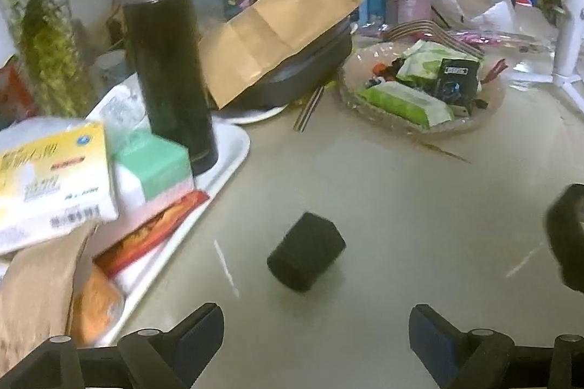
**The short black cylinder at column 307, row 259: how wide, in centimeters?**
4.0

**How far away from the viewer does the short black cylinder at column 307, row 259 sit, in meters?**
0.283

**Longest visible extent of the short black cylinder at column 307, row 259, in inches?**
2.3

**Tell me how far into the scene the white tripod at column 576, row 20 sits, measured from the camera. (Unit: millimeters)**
432

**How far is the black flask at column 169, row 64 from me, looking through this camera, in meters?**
0.329

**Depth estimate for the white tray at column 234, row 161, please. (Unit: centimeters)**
39.6

